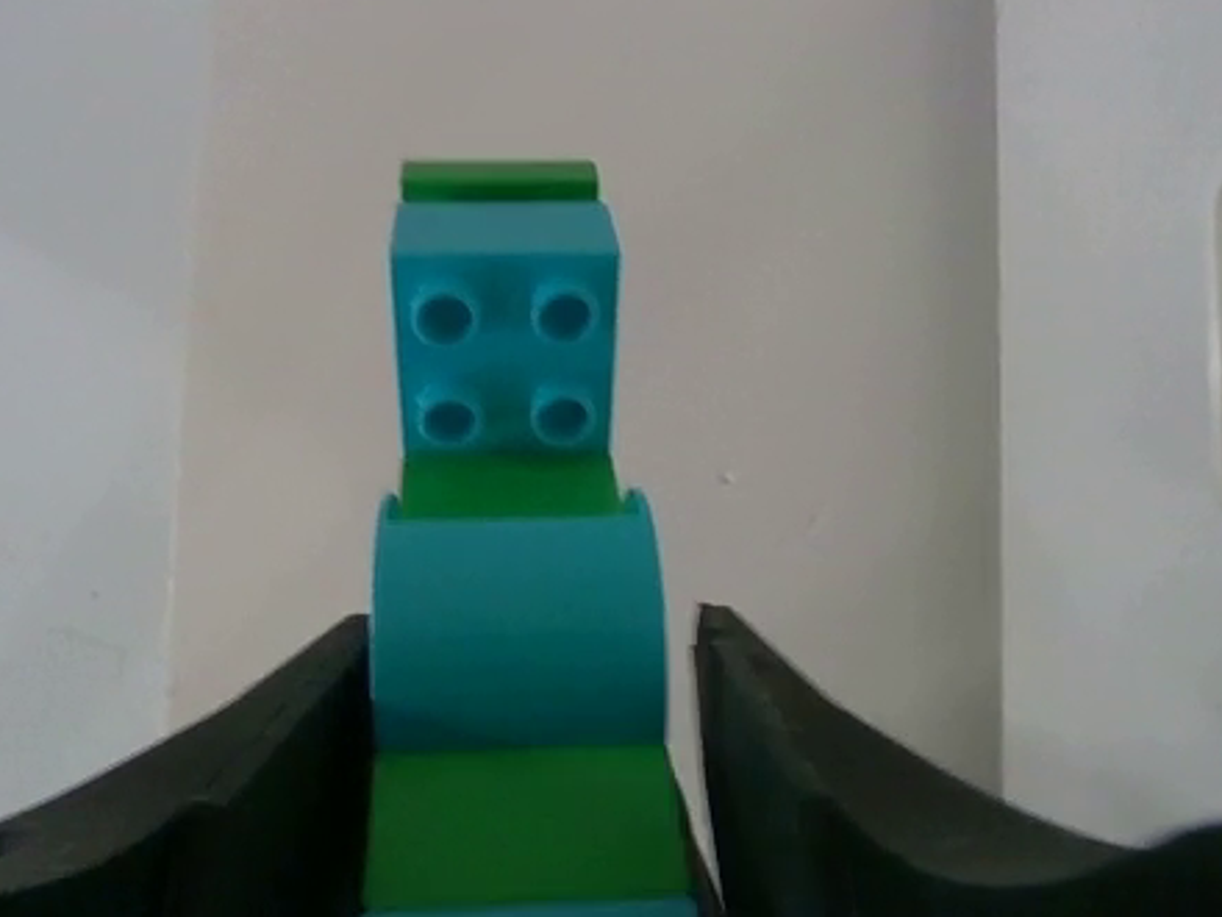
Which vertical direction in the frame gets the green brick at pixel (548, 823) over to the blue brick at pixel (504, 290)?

up

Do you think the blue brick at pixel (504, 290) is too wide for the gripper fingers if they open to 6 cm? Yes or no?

no

